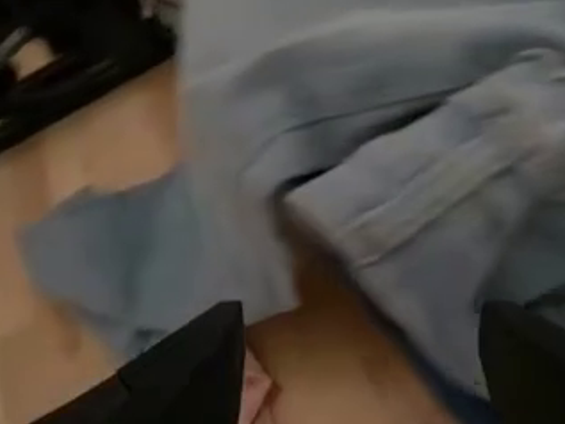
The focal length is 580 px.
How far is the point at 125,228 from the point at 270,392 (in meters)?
0.172

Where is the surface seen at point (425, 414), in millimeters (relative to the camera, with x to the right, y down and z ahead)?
(103, 146, 410)

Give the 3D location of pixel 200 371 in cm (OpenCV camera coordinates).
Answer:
(-1.1, 2.1, 7.6)

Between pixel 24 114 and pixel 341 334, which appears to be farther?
pixel 24 114

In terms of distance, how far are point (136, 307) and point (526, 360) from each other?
0.404 meters

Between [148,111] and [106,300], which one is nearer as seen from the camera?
[106,300]

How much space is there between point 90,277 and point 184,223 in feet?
0.271

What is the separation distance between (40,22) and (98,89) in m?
0.251

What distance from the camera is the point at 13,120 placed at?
0.685m

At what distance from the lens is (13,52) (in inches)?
16.80

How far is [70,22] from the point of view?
44.7cm

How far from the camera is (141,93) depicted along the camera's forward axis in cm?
66.8

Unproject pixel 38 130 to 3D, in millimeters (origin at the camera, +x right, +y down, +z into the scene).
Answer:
(-287, -95, 691)

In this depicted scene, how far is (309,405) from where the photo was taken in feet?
1.437

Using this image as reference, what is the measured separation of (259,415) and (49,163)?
0.389 m

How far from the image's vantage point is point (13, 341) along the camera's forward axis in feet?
1.823

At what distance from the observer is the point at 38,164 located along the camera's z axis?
2.176 feet

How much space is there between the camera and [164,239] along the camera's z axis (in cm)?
46.0

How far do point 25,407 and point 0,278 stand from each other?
0.482ft

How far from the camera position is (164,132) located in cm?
62.6
